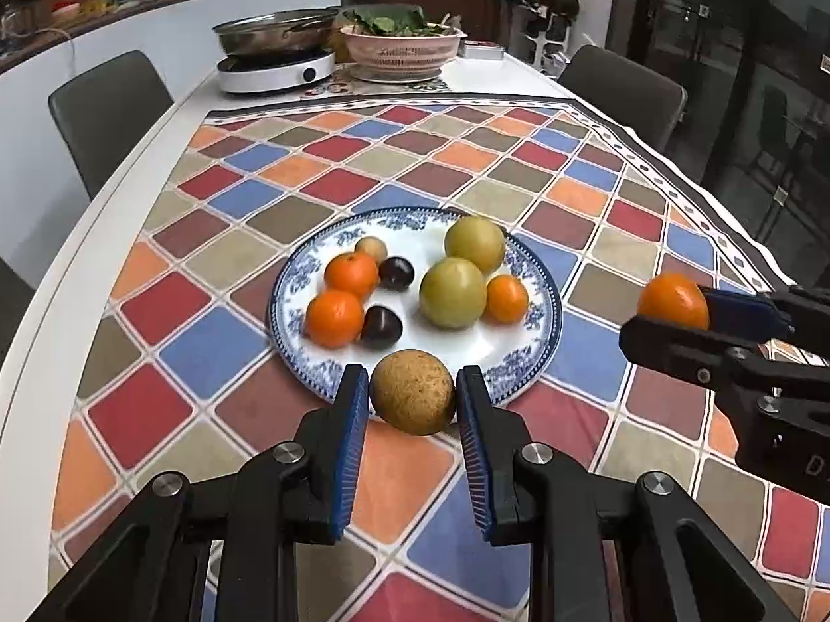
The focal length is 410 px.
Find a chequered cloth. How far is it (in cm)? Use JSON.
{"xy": [310, 168], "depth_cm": 47.0}
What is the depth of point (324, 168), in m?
0.468
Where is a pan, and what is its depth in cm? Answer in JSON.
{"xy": [273, 34], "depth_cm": 62.3}
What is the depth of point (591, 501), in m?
0.063
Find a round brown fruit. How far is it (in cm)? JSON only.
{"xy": [412, 391], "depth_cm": 11.2}
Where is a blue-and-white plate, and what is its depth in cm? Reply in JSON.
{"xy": [522, 364], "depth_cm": 25.7}
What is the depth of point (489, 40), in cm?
216.8
